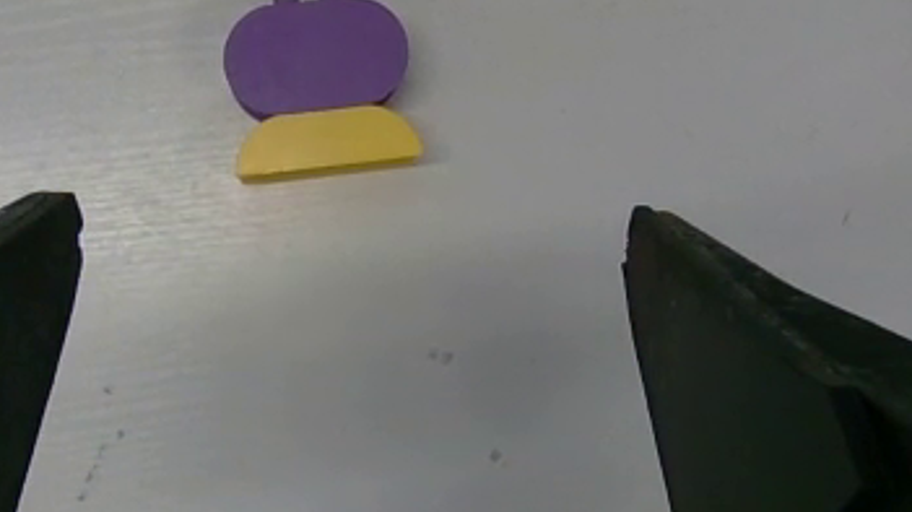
Based on the image, should the gripper go right or left to steer clear of the purple brick near <315, 53>? Return JSON. Answer: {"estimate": "right"}
How do I get the purple brick near <315, 53> to the location of the yellow brick near <328, 144>? Answer in camera directions: left/right, up/down, forward/back. In mm, please. Positive means left and up and forward. Return JSON. Answer: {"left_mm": -5, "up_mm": -31, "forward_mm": -3}
